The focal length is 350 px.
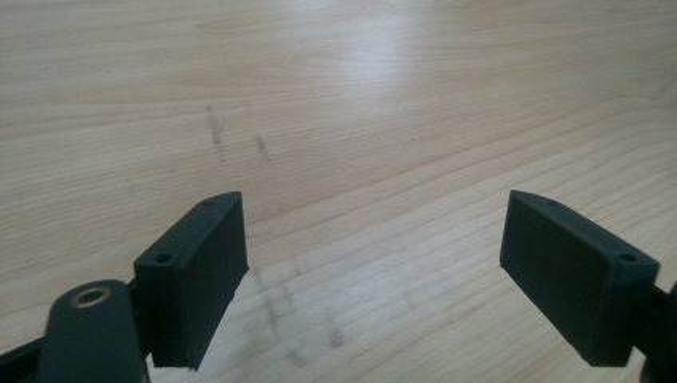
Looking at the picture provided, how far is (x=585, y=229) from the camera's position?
0.08 m

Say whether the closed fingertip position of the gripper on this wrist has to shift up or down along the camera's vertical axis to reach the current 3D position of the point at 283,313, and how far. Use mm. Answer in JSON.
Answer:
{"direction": "down", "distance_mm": 42}

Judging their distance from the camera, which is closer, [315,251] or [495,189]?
[315,251]

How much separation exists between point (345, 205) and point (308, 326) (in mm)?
60

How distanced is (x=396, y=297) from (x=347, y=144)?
88mm

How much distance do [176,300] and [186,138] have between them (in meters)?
0.14

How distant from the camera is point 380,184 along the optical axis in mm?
182

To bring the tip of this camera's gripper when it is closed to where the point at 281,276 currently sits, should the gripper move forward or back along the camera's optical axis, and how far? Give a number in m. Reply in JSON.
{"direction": "forward", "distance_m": 0.035}

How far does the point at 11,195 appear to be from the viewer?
15.5 centimetres

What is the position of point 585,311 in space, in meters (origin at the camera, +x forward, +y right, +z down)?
(0.072, 0.051, 0.025)

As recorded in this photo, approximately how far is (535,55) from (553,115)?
2.72 inches

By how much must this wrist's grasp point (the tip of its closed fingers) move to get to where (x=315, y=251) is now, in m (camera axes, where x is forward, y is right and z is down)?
(0.043, -0.020, 0.019)

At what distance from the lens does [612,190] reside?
0.20 meters

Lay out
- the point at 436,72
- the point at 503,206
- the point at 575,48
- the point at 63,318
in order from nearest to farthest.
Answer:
the point at 63,318
the point at 503,206
the point at 436,72
the point at 575,48

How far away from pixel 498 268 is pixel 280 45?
0.637 ft

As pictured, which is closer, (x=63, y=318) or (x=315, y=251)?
(x=63, y=318)

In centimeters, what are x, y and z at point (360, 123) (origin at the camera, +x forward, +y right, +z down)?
(20.5, 1.2, -4.0)

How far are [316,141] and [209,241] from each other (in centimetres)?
12.5

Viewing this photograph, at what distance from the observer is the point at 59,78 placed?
19.7cm

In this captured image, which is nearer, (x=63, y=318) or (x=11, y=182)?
(x=63, y=318)

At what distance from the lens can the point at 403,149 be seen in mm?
197

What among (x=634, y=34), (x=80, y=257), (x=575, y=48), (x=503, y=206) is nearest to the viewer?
(x=80, y=257)

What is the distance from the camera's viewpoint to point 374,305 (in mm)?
146

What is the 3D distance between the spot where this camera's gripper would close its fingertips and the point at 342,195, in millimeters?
62

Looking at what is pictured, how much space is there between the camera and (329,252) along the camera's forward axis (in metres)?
0.16

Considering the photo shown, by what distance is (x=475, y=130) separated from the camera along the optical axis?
0.21m

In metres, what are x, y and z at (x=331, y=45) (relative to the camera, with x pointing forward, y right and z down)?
(0.244, -0.005, -0.103)
